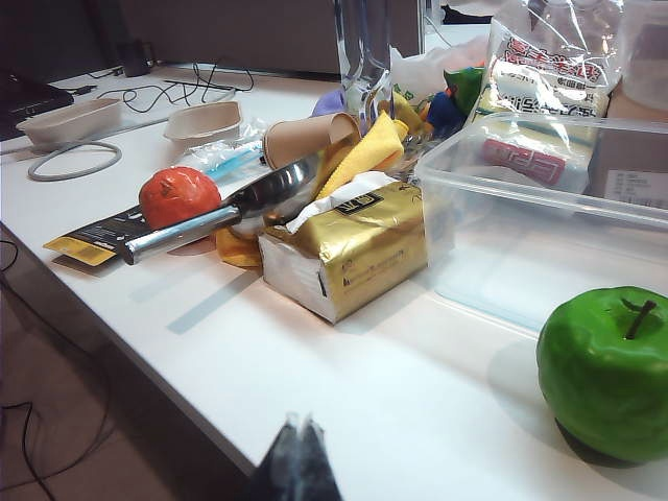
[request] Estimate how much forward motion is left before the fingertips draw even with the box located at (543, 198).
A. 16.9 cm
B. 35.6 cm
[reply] A
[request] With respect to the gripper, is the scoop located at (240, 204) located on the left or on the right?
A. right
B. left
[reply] B
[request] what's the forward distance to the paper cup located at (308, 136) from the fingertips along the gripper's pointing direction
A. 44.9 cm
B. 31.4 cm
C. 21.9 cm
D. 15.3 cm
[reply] A
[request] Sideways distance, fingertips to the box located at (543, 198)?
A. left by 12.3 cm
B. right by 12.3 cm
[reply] B
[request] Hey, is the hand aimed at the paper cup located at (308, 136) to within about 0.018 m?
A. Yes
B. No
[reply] B
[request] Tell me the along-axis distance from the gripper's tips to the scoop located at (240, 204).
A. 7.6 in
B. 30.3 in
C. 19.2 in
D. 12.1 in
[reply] D
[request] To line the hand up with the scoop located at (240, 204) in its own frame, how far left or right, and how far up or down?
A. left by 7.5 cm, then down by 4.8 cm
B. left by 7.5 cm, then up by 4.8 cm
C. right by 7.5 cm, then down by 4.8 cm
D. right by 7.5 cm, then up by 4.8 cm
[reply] A
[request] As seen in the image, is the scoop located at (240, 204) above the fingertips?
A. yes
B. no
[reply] A
